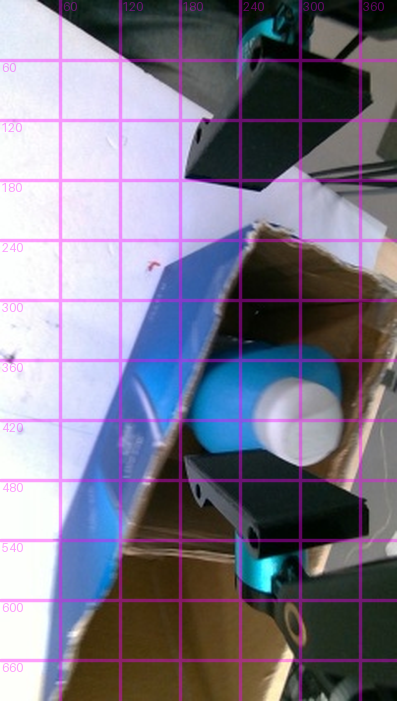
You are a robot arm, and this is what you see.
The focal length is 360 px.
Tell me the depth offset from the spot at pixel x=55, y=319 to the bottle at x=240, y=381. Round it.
-0.13 m
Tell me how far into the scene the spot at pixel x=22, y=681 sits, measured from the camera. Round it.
0.30 m
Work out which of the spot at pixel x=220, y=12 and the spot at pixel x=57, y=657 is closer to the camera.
the spot at pixel x=57, y=657
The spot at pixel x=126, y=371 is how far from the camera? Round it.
0.29 m
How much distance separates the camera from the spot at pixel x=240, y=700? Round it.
0.19 m
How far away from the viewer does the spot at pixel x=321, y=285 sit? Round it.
0.21 m
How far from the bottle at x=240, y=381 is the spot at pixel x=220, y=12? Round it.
0.46 m
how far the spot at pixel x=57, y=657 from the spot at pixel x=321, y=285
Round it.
0.23 m
